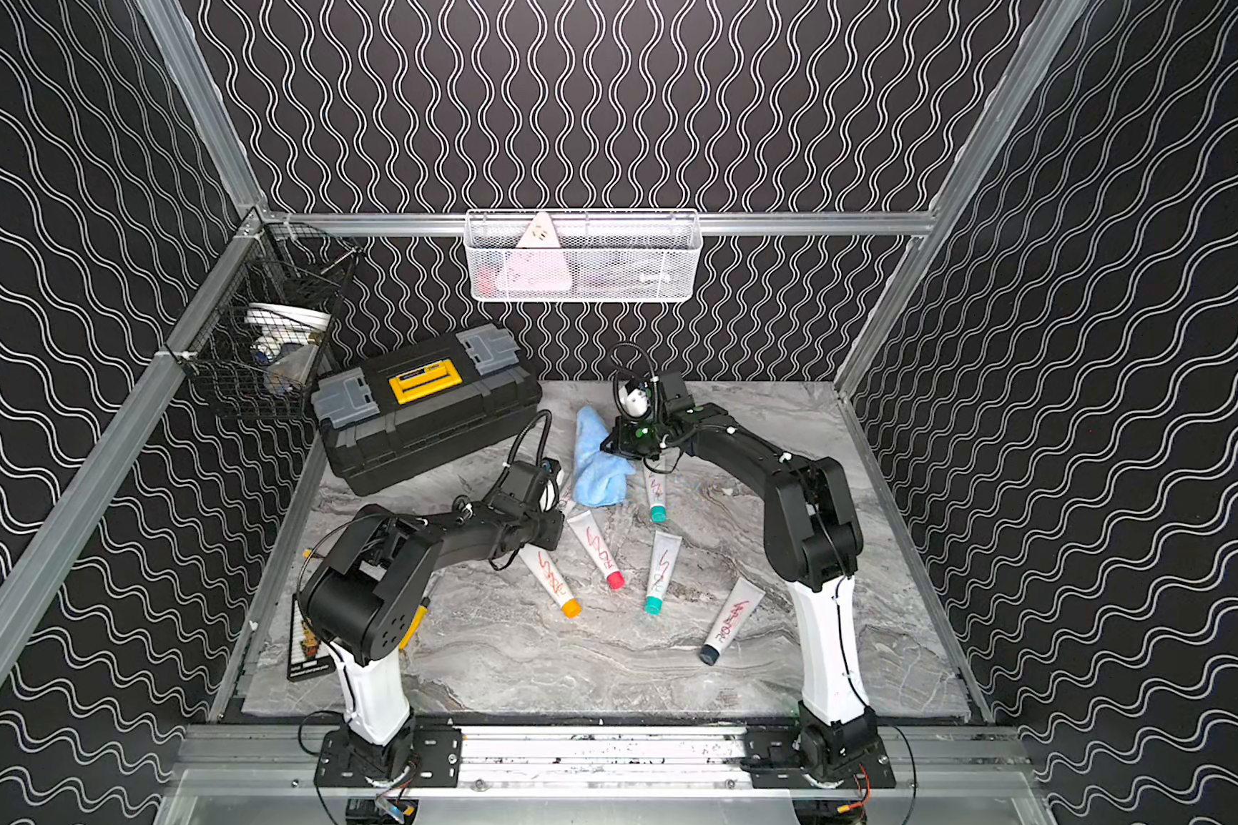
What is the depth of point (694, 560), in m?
0.956
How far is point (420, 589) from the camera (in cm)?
52.1
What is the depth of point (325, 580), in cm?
51.3
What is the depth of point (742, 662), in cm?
84.8
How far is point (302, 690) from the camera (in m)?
0.822
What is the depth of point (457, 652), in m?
0.859
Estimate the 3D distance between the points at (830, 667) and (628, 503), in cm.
46.6
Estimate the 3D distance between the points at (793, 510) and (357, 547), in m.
0.463
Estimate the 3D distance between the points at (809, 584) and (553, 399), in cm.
72.3
